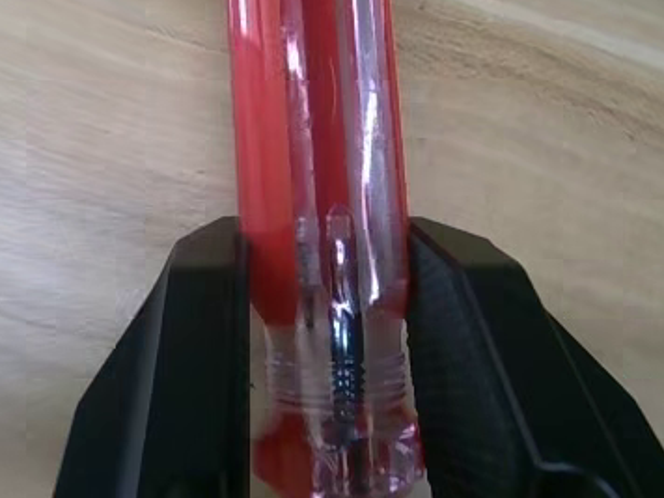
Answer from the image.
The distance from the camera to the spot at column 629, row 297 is 5.0 inches.
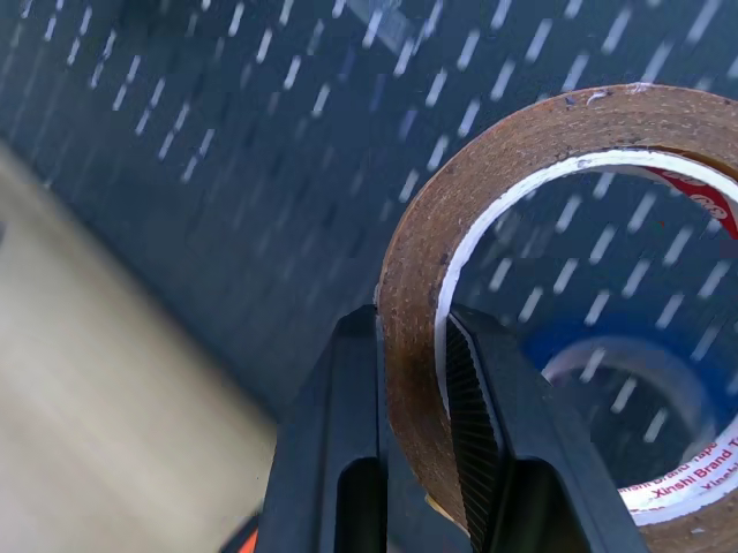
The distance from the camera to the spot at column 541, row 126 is 3.6 inches.
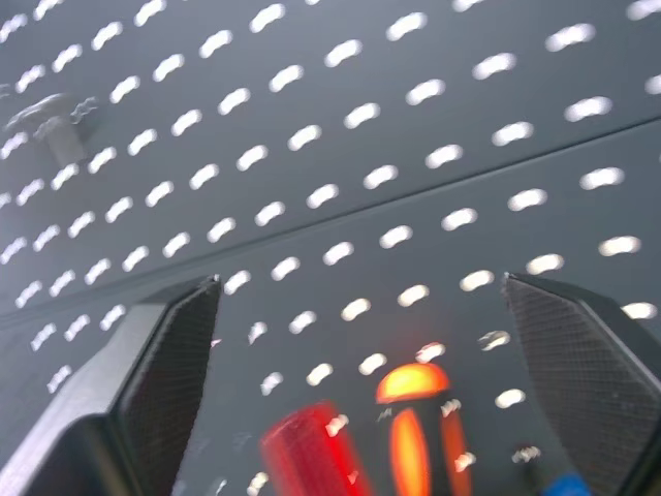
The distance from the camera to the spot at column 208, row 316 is 3.5 inches.
